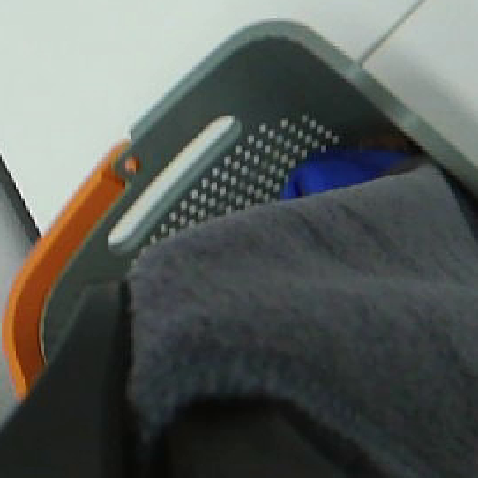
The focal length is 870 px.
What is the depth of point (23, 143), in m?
0.845
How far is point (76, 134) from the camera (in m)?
0.803
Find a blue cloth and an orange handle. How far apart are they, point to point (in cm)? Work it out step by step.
Blue cloth: at (341, 166), depth: about 53.1 cm
Orange handle: at (97, 193), depth: about 53.4 cm
Offset across the image: about 14.9 cm
Depth offset = 53.4 - 53.1 = 0.3 cm
Distance = sqrt(offset across the image^2 + depth offset^2) = sqrt(14.9^2 + 0.3^2) = 14.9 cm
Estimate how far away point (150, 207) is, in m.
0.550
